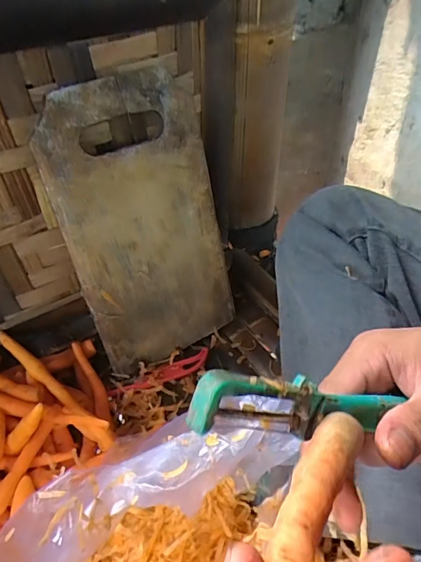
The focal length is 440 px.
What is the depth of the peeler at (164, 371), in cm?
47.7
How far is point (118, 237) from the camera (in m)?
0.426
